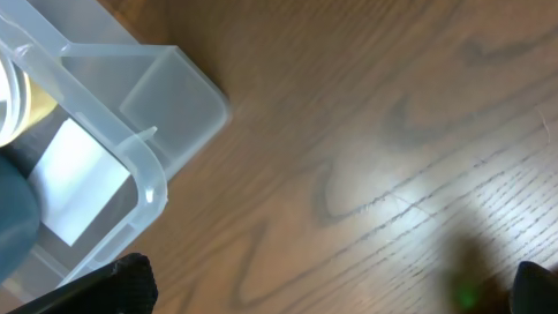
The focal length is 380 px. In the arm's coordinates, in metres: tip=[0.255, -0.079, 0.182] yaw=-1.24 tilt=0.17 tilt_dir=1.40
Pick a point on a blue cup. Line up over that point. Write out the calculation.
Blue cup: pixel (1, 216)
Spot straight below the gripper: (367, 110)
Error right in the image ≈ -0.285 m
Error up in the image ≈ -0.085 m
Image right, in the arm's axes = (cos(yaw), sin(yaw)) = (cos(-1.24), sin(-1.24)) = (0.325, -0.946)
Image up, in the arm's axes = (-sin(yaw), cos(yaw)) = (0.946, 0.325)
Move = error right × image right + error up × image up = -0.285 × (0.325, -0.946) + (-0.085) × (0.946, 0.325) = (-0.173, 0.242) m
New position = tip + move = (0.255, -0.079) + (-0.173, 0.242) = (0.082, 0.163) m
Distance to move = √((-0.173)² + 0.242²) = 0.297 m
Lined up already (within 0.02 m)? 0.297 ≥ 0.02, so no
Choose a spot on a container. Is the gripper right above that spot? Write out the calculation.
Container: pixel (127, 86)
Spot straight below the gripper: (367, 110)
Error right in the image ≈ -0.191 m
Error up in the image ≈ 0.013 m
Image right, in the arm's axes = (cos(yaw), sin(yaw)) = (cos(-1.24), sin(-1.24)) = (0.325, -0.946)
Image up, in the arm's axes = (-sin(yaw), cos(yaw)) = (0.946, 0.325)
Move = error right × image right + error up × image up = -0.191 × (0.325, -0.946) + 0.013 × (0.946, 0.325) = (-0.050, 0.185) m
New position = tip + move = (0.255, -0.079) + (-0.050, 0.185) = (0.205, 0.106) m
Distance to move = √((-0.050)² + 0.185²) = 0.192 m
Lined up (within 0.02 m)? 0.192 ≥ 0.02, so no
